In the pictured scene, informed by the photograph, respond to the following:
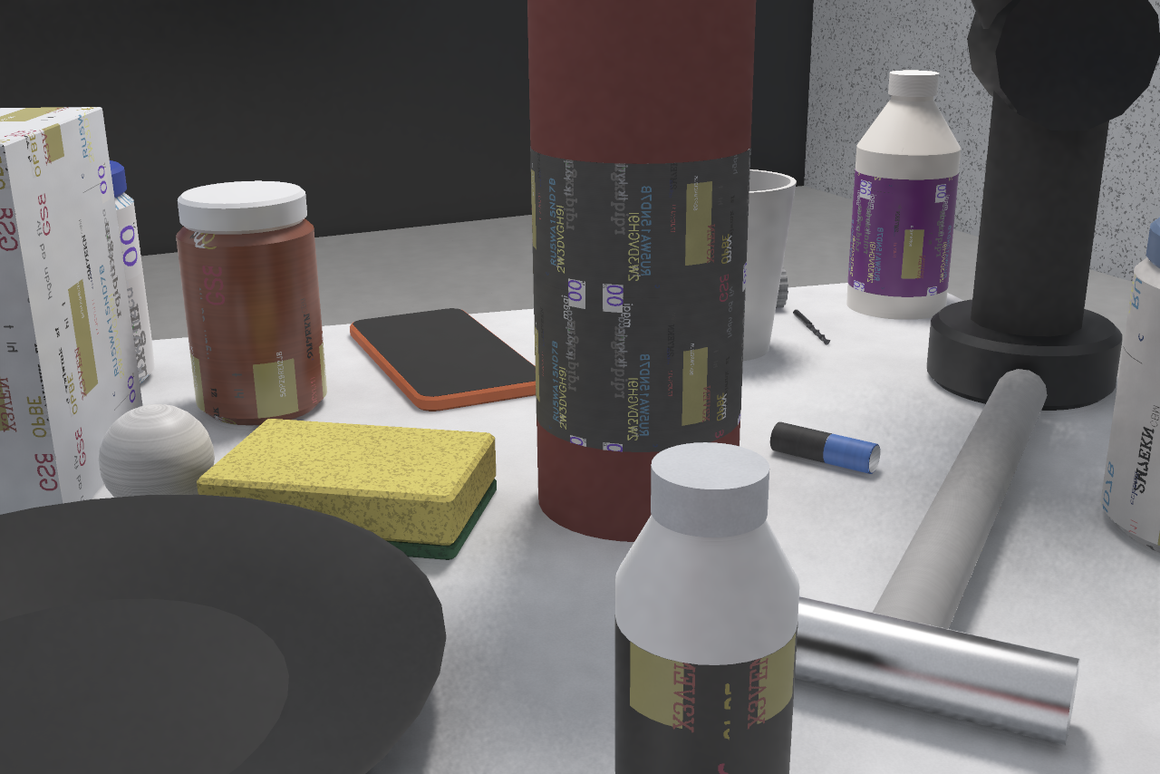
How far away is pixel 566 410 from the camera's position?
0.508m

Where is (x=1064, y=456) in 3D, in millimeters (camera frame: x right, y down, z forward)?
(229, 33, 595)

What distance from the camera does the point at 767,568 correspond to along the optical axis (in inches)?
12.41

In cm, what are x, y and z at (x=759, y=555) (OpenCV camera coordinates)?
(4.5, 4.2, 31.5)

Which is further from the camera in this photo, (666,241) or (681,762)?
(666,241)

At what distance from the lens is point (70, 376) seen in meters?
0.536

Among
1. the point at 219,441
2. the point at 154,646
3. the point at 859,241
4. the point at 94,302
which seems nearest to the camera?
the point at 154,646

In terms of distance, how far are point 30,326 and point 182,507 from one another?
9.4 cm

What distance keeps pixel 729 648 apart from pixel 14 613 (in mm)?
284

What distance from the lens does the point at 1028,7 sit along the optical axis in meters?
0.590

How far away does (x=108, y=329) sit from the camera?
22.89 inches

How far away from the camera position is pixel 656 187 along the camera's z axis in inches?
18.31

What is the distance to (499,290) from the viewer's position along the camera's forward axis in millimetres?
3554

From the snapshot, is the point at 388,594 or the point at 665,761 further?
the point at 388,594

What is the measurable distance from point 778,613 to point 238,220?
1.259 feet

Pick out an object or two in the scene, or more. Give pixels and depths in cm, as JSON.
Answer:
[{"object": "phone", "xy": [445, 359], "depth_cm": 71.2}, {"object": "ball", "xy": [155, 452], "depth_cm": 51.8}]

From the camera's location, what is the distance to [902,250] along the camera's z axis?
790mm

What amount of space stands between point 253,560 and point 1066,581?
0.310 metres
